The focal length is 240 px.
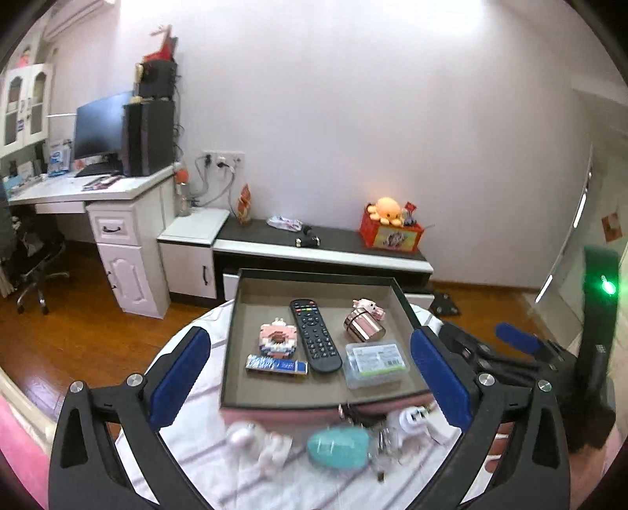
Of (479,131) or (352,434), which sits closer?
(352,434)

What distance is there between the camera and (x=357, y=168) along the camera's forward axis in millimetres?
1307

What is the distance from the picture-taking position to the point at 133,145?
815mm

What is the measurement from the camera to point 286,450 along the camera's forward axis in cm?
18.3

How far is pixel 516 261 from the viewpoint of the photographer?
5.786 feet

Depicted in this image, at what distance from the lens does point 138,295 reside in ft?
3.392

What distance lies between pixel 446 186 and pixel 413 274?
66.7cm

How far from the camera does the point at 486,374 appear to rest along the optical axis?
0.206ft

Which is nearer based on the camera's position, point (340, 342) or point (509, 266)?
point (340, 342)

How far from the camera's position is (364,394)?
0.286 meters

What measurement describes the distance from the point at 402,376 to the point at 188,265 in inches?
44.59

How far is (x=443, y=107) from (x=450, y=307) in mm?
1410

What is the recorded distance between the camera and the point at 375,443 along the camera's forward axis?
0.684ft

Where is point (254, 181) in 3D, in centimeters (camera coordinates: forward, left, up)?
(131.2, 30.3, 44.2)

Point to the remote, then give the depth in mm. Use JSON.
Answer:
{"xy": [315, 336], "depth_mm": 345}

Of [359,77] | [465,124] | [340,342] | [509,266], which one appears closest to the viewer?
[340,342]

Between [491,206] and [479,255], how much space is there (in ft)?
1.470

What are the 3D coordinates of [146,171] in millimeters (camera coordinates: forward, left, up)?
(905, 760, 410)

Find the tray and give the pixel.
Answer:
(232, 334)
